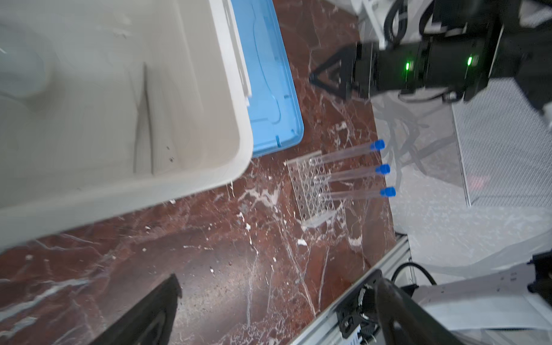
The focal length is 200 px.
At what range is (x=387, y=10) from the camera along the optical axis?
0.280 meters

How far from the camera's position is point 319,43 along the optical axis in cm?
52.6

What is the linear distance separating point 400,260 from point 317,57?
633 mm

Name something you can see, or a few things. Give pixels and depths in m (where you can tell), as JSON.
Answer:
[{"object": "white tub", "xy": [207, 88], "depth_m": 0.188}, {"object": "thin rod", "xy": [149, 122], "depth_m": 0.276}, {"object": "clear multi-hole rack", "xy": [311, 185]}, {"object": "blurred round glass vessel", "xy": [15, 72]}]

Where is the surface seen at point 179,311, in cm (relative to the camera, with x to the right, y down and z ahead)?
(-13.2, 17.8, 27.6)

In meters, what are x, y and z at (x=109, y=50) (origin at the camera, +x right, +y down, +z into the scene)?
(-0.210, -0.144, 0.258)

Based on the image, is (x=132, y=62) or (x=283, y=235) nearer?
(x=132, y=62)

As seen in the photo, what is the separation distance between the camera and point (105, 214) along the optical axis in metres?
0.113

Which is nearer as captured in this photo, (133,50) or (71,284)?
(71,284)

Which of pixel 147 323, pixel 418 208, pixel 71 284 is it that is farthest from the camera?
pixel 418 208

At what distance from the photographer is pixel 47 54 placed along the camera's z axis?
0.225 metres

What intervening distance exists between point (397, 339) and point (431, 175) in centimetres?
70.2

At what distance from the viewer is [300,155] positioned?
0.445 meters

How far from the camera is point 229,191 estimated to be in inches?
13.37

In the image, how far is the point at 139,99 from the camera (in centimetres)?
27.2

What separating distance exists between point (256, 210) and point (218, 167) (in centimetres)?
22.4

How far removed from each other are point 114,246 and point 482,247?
839 millimetres

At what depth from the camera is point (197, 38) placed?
0.595ft
